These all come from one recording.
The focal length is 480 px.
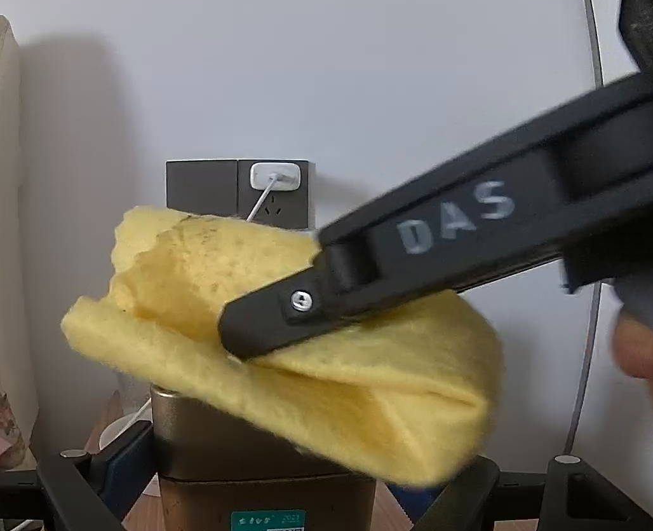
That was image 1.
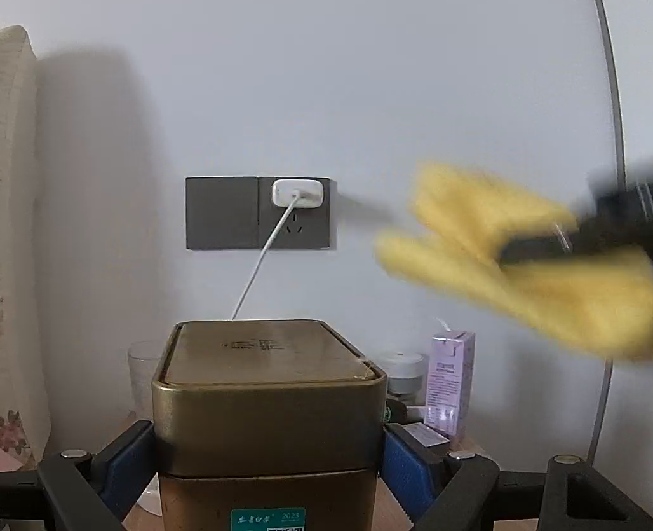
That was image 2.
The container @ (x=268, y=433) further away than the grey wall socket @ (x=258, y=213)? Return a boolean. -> False
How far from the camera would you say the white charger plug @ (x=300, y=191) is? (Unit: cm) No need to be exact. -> 65
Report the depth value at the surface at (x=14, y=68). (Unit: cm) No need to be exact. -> 47
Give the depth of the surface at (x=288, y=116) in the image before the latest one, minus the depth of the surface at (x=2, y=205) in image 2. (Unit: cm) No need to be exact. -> 22
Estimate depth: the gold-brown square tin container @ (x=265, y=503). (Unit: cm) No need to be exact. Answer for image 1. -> 12
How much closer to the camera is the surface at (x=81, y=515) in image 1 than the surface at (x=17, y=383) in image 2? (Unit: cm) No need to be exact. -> 40
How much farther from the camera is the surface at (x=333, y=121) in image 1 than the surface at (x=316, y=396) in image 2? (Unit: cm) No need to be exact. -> 58
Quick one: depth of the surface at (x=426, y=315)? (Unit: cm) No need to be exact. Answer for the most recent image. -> 74
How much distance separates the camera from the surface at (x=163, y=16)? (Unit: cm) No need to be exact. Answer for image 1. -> 59
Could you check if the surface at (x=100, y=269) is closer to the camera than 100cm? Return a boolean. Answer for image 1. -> True
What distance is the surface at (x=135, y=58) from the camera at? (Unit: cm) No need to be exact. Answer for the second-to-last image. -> 59
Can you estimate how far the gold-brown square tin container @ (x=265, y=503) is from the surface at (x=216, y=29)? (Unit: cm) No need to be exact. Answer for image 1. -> 66
